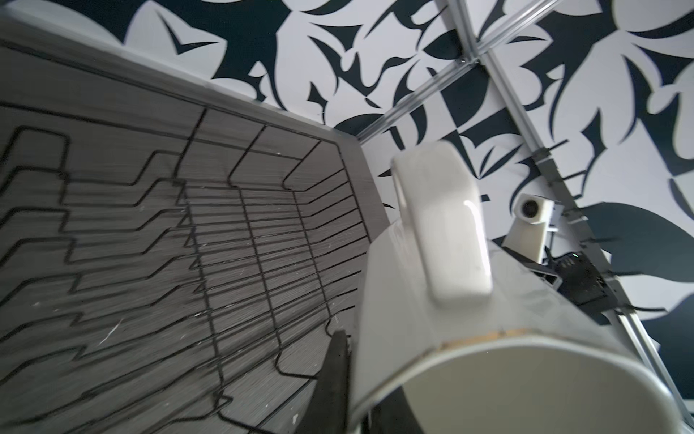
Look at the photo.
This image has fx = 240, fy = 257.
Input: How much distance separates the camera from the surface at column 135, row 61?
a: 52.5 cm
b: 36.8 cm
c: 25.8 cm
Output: b
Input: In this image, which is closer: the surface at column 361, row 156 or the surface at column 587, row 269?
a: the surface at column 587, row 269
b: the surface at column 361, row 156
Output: a
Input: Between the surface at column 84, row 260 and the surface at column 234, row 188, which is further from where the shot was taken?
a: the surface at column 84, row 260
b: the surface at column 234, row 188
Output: b
